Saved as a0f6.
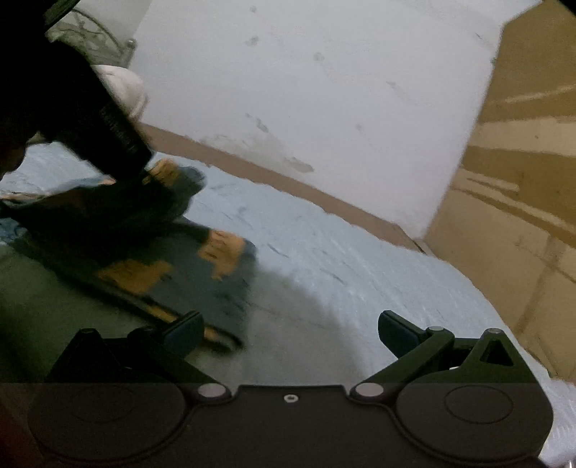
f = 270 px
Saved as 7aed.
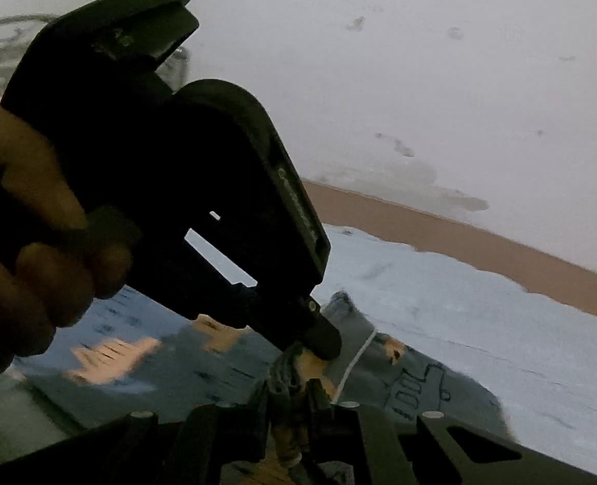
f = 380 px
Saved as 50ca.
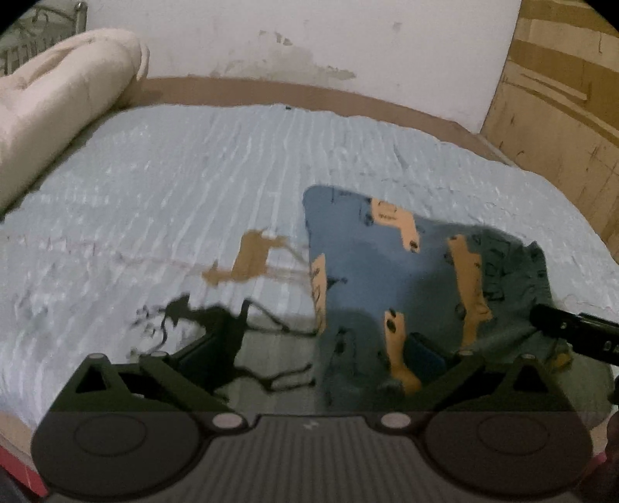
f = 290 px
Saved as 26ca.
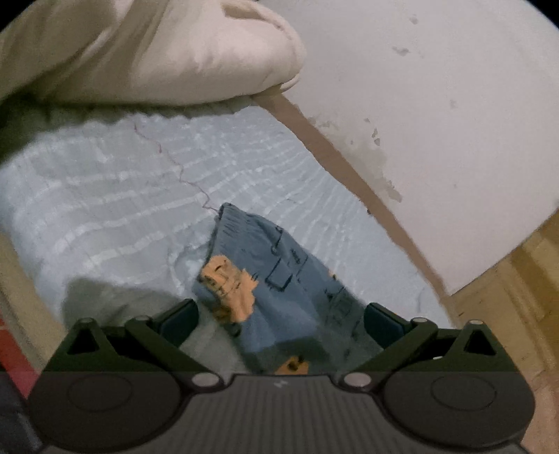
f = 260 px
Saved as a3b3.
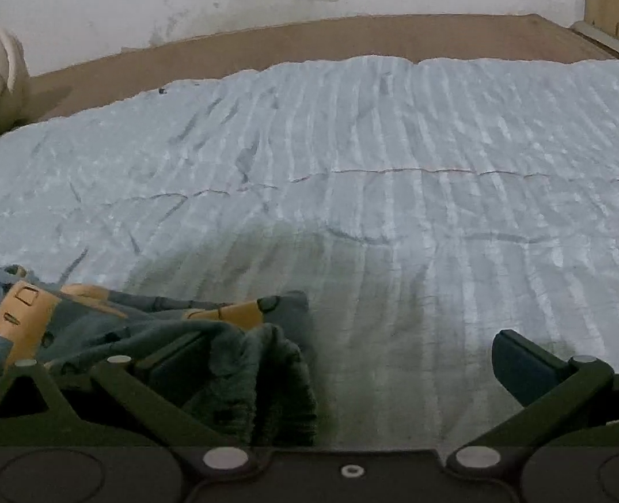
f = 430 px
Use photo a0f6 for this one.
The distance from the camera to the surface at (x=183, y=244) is 0.242 meters.
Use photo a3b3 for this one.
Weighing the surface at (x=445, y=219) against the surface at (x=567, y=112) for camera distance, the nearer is the surface at (x=445, y=219).
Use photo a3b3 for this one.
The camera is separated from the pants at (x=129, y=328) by 0.154 meters.
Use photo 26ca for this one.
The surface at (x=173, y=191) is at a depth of 0.202 meters.
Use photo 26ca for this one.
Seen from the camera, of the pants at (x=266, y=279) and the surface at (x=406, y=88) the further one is the surface at (x=406, y=88).
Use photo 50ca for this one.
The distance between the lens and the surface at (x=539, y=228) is 0.382 meters.
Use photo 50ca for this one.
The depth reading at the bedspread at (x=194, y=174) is 0.300 meters.
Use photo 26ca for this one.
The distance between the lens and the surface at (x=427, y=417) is 0.039 meters.
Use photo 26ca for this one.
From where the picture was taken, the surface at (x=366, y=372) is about 0.061 meters away.
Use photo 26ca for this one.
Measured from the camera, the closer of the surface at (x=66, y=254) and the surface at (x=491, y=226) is the surface at (x=66, y=254).
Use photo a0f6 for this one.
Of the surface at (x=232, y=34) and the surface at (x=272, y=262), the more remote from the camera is the surface at (x=232, y=34).
